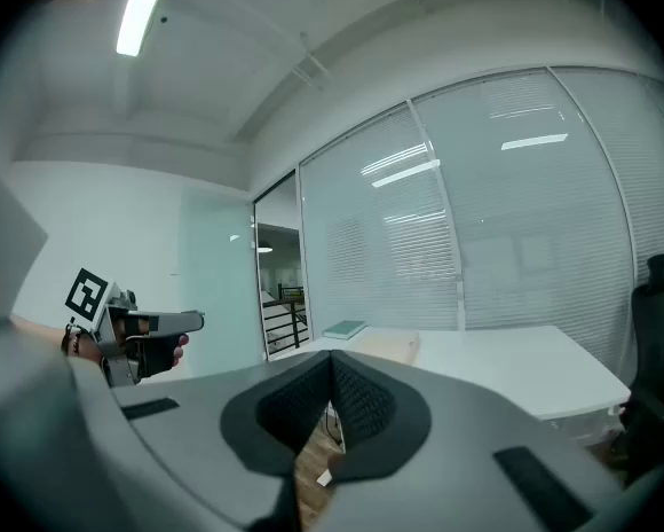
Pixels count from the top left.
* **distance from camera to the point at column 368, row 326:** 1.1 metres
* **the point at column 223, row 179 camera range:** 2.0 metres
* **less depth (the point at column 216, row 252 vs the book at column 345, row 330):** The book at column 345, row 330
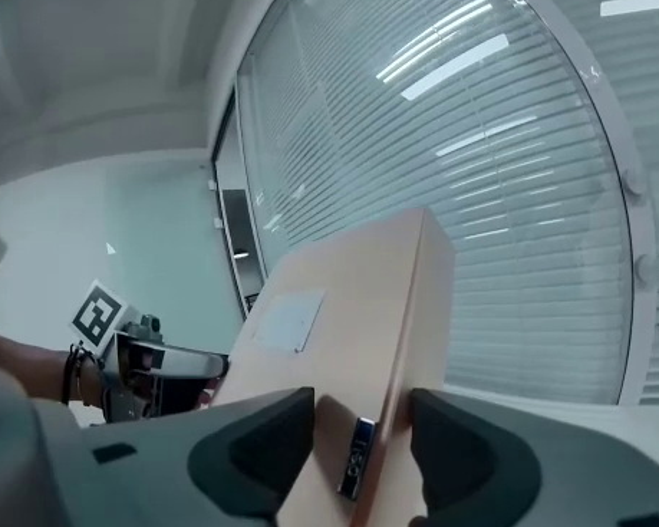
* **distance from camera to the box at column 343, row 326:** 0.1 metres
* **the point at column 300, row 141 camera range:** 0.6 metres
* **less depth (the point at column 333, row 92 vs the small metal clasp at column 355, row 455):** The small metal clasp at column 355, row 455
